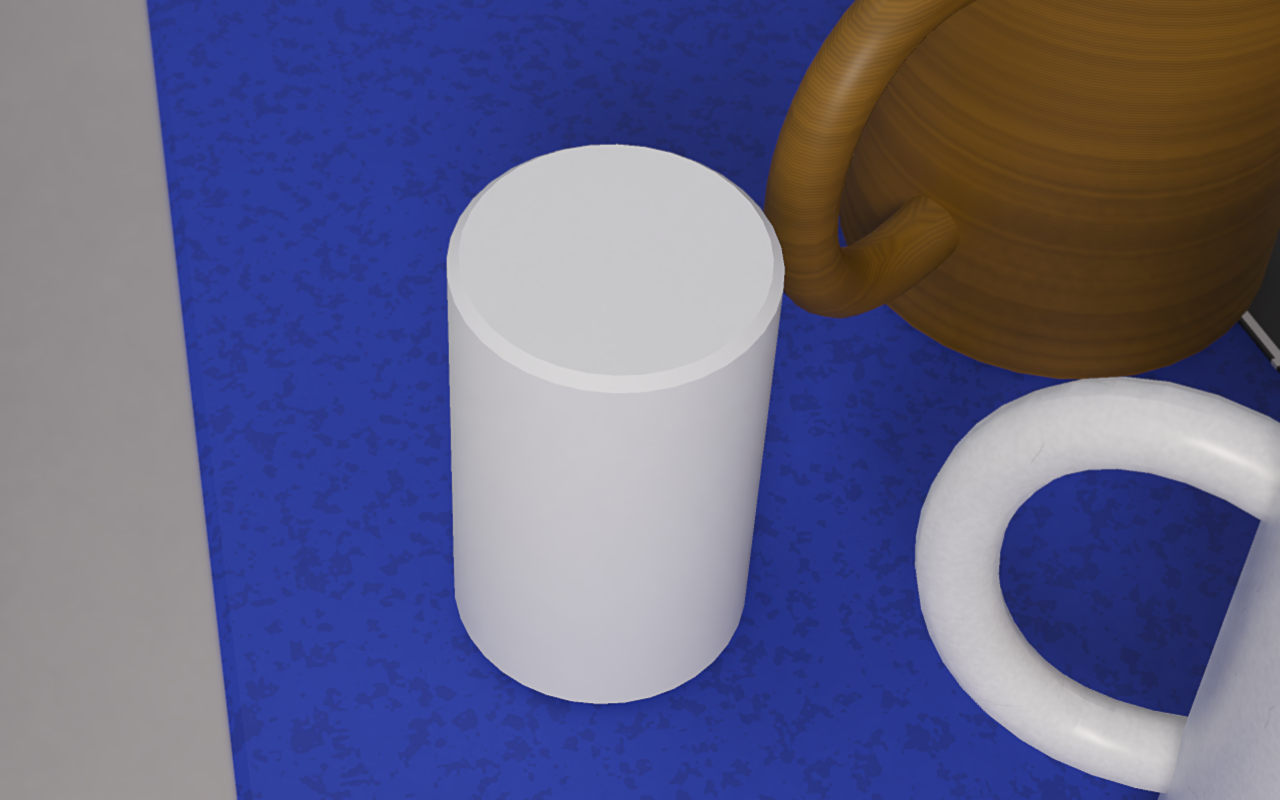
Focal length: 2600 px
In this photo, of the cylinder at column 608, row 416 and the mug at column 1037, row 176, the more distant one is the mug.
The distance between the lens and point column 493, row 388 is 30.9 cm.
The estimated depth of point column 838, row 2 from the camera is 44.5 cm.
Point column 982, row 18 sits 34.7 cm from the camera.
